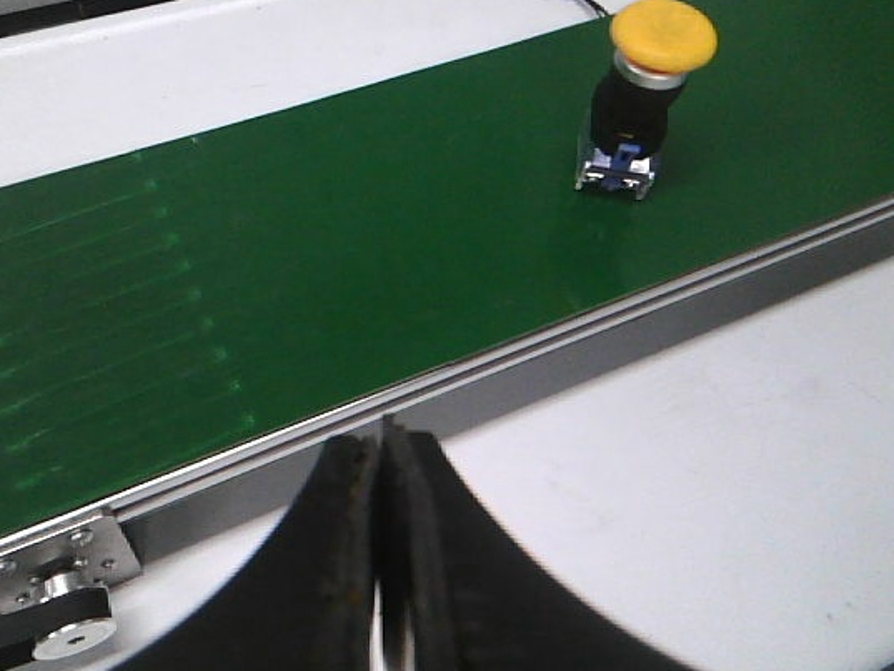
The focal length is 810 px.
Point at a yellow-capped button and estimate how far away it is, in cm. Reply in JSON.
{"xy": [661, 34], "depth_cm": 29.7}
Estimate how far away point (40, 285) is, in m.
0.315
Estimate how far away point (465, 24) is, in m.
0.517
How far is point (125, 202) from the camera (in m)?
0.339
